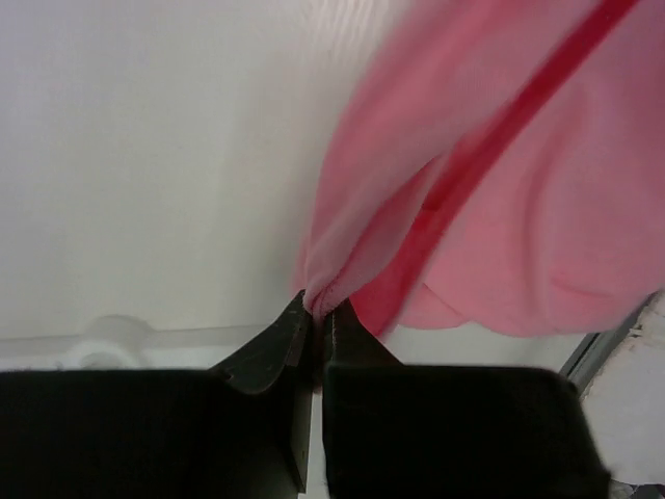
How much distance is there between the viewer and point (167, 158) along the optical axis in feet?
0.812

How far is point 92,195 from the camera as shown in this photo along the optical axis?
25.9cm

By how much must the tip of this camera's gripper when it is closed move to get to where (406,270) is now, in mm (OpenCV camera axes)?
(45, -4, 67)

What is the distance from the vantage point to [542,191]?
19.5 cm

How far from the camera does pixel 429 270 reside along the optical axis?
0.219m

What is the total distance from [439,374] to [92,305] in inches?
12.44

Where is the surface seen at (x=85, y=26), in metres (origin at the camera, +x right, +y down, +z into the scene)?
(-0.135, -0.120, 0.222)

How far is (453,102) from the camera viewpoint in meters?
0.172

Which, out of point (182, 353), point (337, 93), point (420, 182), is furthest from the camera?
point (182, 353)

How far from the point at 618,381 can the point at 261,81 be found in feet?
1.026

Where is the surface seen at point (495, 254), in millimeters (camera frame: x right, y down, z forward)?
(86, 3, 216)

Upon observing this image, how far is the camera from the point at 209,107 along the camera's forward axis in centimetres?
23.5

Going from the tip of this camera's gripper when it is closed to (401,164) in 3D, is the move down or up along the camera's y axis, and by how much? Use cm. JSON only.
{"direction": "up", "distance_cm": 5.3}

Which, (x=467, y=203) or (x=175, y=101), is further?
(x=175, y=101)

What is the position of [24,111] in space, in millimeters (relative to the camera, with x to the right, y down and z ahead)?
(-184, -80, 242)

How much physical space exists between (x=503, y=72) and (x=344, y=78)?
3.52 inches

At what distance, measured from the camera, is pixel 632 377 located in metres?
0.284

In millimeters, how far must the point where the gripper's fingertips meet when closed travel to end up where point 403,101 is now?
92

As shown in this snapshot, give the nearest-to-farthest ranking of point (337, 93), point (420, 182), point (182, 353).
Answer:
point (420, 182), point (337, 93), point (182, 353)

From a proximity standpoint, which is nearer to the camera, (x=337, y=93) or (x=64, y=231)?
(x=337, y=93)

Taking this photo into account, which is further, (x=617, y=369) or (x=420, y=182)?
(x=617, y=369)

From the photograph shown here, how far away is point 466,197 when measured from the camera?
198 mm

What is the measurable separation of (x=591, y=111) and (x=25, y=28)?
0.292 meters

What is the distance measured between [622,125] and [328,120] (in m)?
0.144

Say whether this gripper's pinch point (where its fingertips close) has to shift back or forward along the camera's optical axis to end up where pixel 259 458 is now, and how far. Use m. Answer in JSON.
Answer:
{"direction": "back", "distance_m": 0.087}

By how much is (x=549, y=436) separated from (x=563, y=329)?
240mm

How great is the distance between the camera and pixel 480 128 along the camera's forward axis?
179 mm
